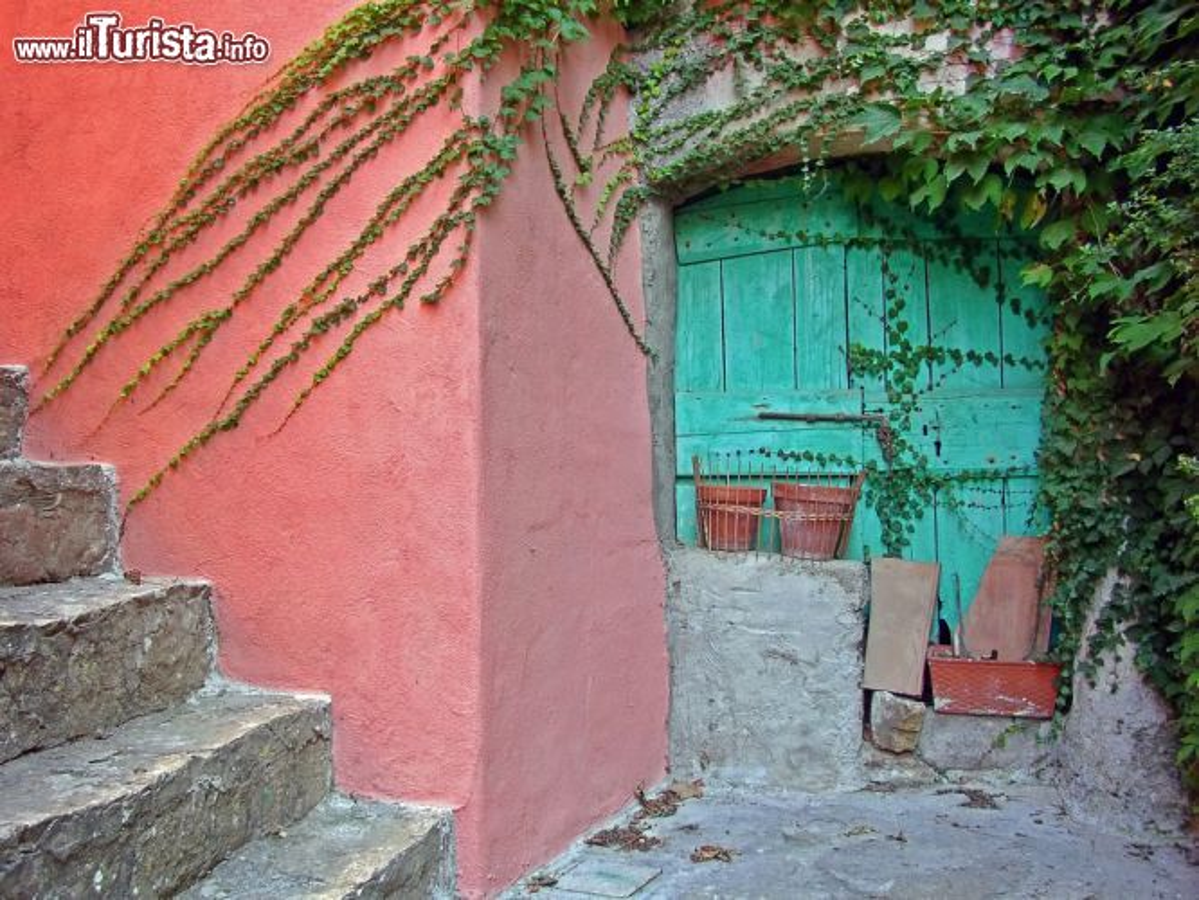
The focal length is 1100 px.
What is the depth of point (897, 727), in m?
3.633
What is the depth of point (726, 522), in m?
3.793
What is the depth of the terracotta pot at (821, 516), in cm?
371.5
